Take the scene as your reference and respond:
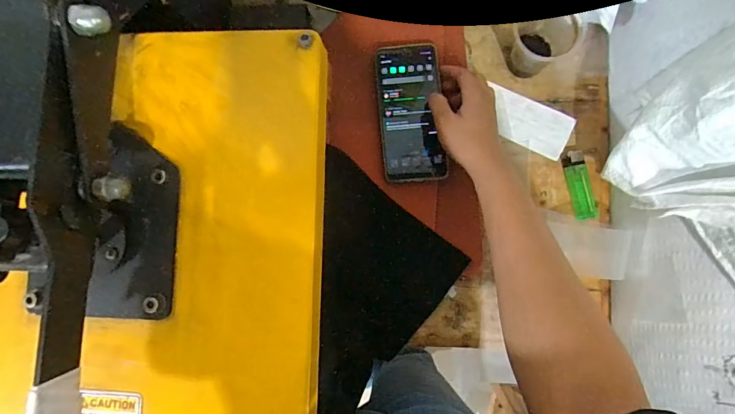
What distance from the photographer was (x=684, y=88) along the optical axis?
14.21 inches

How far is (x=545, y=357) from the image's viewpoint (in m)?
0.313

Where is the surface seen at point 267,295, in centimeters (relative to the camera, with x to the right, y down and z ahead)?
(-8.7, 7.7, 35.3)

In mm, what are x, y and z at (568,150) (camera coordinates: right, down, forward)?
(241, -68, 489)

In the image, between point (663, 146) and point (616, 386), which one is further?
point (663, 146)

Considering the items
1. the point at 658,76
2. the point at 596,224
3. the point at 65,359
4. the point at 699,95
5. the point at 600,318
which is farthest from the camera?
the point at 596,224

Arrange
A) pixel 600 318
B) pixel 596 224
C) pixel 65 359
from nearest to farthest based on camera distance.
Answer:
pixel 65 359, pixel 600 318, pixel 596 224

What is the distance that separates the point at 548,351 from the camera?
313mm

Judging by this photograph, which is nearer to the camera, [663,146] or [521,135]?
[663,146]

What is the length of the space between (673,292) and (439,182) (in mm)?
270

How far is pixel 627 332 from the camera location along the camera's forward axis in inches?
17.93

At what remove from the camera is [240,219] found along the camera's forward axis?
1.188 feet

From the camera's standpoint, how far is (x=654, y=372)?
17.01 inches

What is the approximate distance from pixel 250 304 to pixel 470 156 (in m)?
0.254

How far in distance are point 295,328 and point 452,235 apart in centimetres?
23.2

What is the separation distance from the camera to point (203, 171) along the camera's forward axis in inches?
14.36

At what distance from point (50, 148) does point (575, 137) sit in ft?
1.692

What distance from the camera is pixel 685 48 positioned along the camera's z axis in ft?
1.325

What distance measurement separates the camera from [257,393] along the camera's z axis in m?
0.344

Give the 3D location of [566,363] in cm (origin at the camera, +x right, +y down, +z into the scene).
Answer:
(14.8, 11.6, 30.1)

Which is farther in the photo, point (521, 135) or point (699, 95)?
point (521, 135)

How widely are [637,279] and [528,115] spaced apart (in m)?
0.223

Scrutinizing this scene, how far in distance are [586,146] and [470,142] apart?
6.89 inches
